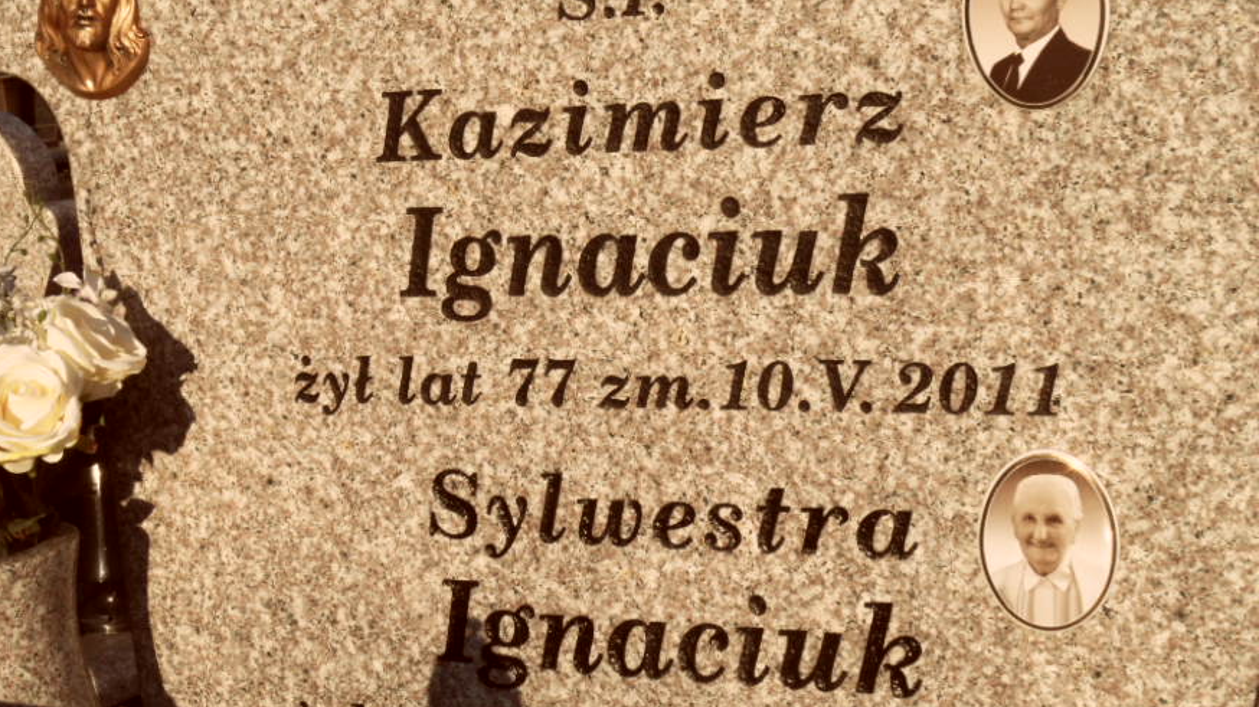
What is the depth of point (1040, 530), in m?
1.38
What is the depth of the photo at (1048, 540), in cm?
138.3
